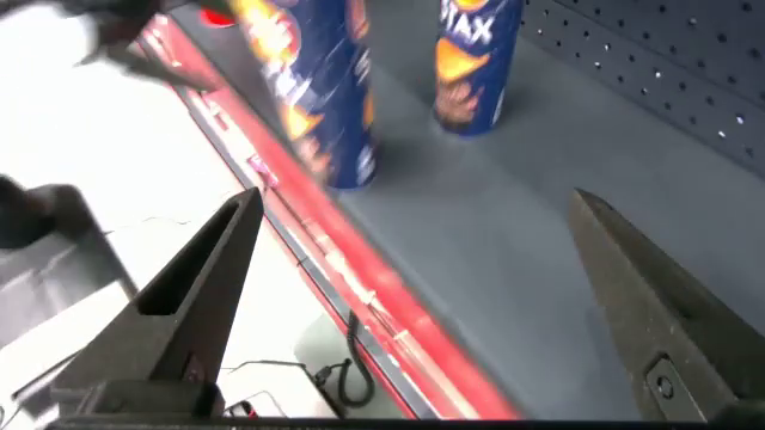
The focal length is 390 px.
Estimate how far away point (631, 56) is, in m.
0.367
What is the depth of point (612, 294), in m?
0.101
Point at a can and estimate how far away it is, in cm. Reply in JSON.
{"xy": [479, 25], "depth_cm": 26.9}
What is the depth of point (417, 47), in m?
0.443
